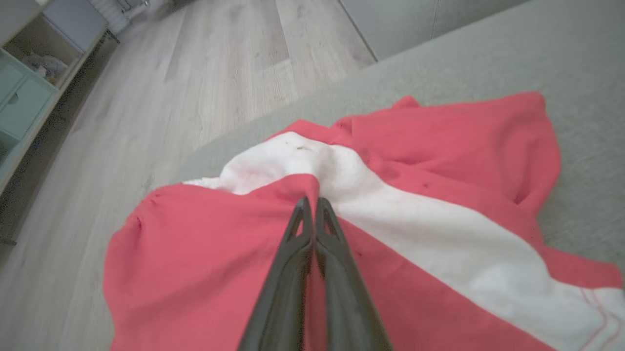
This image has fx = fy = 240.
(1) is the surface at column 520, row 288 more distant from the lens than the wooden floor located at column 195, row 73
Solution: No.
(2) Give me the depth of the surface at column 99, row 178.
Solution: 1061 millimeters.
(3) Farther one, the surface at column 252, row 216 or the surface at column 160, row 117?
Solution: The surface at column 160, row 117.
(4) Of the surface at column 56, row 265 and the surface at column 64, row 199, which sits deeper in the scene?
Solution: The surface at column 64, row 199.
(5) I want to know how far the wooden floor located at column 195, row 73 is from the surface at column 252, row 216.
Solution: 1383 millimeters.
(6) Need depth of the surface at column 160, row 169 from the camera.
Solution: 949 millimeters.
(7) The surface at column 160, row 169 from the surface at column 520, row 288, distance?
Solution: 1107 millimeters.
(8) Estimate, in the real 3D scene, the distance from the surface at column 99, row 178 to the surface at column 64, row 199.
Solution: 225 millimeters.
